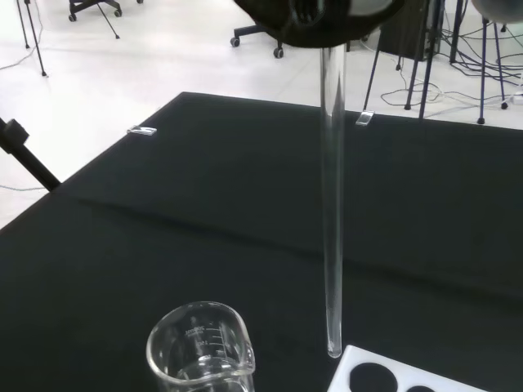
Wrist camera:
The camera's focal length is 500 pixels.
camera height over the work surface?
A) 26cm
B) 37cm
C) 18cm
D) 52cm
B
